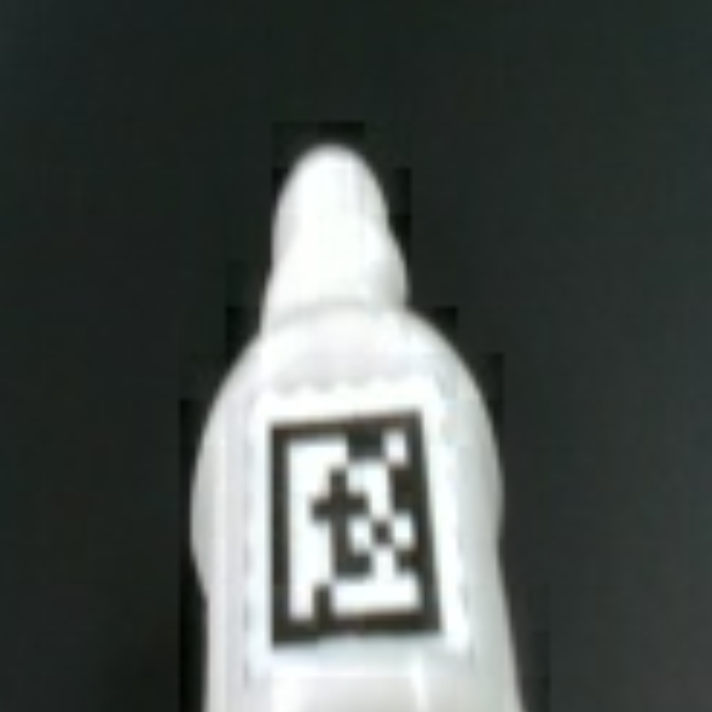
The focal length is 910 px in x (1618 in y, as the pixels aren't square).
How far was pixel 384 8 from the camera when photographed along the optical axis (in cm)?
20.5

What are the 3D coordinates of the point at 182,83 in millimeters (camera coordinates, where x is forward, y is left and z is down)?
(192, 37, -33)

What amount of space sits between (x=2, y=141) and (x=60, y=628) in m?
0.07

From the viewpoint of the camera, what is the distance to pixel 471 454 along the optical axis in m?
0.12

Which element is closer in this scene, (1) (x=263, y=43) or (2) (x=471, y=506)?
(2) (x=471, y=506)

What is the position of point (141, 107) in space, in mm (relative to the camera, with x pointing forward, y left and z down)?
(189, 45, -29)

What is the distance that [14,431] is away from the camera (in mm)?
159

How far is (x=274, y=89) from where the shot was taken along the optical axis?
0.19 meters

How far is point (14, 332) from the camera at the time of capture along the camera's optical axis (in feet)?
0.55

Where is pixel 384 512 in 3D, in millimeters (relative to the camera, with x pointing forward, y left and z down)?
(112, -4, 11)

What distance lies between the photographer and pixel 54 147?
0.18 m

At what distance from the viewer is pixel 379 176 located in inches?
7.39

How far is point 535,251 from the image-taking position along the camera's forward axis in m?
0.18

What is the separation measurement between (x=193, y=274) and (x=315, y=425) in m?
0.07

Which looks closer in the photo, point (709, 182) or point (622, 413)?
point (622, 413)

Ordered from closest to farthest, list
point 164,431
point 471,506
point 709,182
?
1. point 471,506
2. point 164,431
3. point 709,182

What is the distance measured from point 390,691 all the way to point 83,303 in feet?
0.31

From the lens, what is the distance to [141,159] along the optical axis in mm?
184

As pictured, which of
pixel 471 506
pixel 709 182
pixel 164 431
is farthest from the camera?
pixel 709 182

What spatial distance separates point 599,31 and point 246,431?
0.12 meters

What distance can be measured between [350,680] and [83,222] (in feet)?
0.33

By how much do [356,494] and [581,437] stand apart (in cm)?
7.0
